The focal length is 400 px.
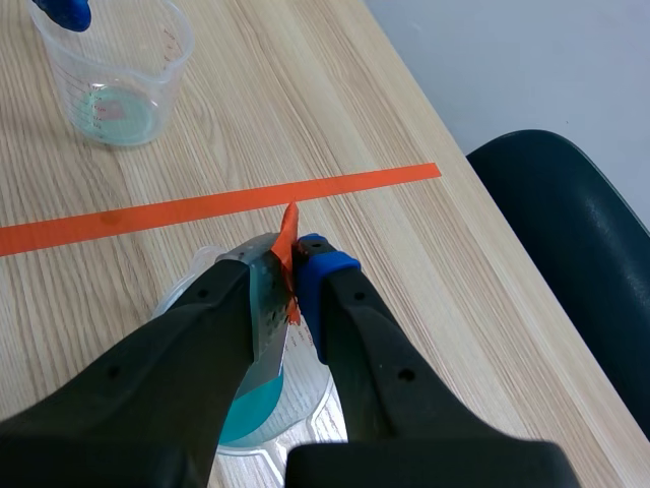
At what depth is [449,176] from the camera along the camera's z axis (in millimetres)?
479

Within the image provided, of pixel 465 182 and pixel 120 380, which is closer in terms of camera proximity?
pixel 120 380

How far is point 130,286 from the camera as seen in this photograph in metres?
0.264

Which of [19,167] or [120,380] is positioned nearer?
[120,380]

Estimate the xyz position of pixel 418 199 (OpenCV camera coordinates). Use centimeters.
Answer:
(9.5, -4.6, 43.3)

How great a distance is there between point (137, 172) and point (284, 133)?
0.478ft

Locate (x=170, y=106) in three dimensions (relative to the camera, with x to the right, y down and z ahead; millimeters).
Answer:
(-119, -100, 292)

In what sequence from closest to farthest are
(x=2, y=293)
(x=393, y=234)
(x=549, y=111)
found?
(x=2, y=293) → (x=393, y=234) → (x=549, y=111)

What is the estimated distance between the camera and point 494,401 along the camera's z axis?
1.153ft

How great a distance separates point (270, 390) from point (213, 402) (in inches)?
6.92

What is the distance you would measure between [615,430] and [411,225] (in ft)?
0.975

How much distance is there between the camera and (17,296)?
9.18 inches

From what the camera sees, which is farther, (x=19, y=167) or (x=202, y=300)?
(x=19, y=167)

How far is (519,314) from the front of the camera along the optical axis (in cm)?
41.9

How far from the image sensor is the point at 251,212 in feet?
1.089

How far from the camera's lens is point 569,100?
3.106 feet

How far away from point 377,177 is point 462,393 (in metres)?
0.224

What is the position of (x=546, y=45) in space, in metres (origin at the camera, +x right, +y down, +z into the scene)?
(0.470, -0.429, 0.856)

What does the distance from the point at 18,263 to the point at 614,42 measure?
107.5cm

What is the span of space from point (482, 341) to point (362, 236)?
0.503ft

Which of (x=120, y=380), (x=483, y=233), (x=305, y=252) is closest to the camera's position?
(x=120, y=380)

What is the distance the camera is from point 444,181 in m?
0.470

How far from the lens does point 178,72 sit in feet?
0.855
